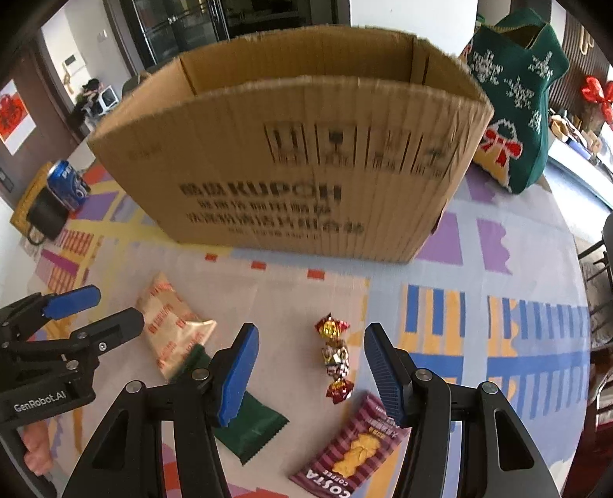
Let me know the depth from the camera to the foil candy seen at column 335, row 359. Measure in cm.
14
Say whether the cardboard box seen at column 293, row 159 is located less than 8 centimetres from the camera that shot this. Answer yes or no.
no
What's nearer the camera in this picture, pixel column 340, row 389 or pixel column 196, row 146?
pixel column 196, row 146
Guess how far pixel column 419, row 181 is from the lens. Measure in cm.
10
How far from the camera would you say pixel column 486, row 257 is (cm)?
18
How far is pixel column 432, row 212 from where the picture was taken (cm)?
12
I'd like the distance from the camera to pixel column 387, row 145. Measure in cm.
9
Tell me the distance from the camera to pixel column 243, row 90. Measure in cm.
7
